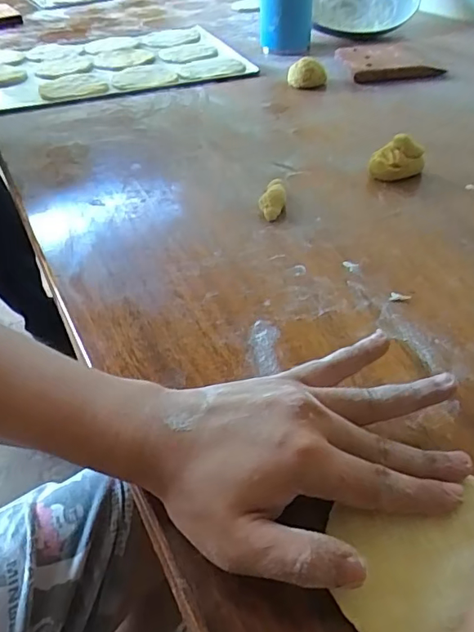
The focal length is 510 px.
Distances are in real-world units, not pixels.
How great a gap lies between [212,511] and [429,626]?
10.6 centimetres

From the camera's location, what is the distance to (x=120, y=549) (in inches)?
17.63

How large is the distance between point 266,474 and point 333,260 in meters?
0.24

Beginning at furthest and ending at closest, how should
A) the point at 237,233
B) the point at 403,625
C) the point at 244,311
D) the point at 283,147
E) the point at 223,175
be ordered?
the point at 283,147 → the point at 223,175 → the point at 237,233 → the point at 244,311 → the point at 403,625

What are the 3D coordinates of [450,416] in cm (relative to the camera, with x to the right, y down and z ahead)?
(13.1, 6.2, 31.1)

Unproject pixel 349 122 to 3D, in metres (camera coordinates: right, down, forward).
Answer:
(0.150, -0.258, 0.679)

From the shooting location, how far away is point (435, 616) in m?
0.22

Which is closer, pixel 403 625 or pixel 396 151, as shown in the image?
pixel 403 625

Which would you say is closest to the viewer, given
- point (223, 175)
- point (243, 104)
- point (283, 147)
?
point (223, 175)

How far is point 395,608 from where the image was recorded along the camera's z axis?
227 millimetres

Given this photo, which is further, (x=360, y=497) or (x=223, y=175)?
(x=223, y=175)

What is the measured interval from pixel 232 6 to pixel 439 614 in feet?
4.39

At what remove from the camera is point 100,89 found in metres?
0.77

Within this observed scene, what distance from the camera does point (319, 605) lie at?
0.24 meters

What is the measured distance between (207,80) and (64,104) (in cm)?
22.7

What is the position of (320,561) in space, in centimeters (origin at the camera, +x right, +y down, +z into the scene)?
(3.5, 10.3, 21.4)

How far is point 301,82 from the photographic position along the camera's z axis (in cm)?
76.9

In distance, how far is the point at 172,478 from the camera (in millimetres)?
249

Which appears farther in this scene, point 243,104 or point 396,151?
point 243,104

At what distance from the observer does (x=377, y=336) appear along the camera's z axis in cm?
30.8

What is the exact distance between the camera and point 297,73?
766 mm

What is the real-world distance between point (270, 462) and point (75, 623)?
285 millimetres

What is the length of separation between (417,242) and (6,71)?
75.2 centimetres
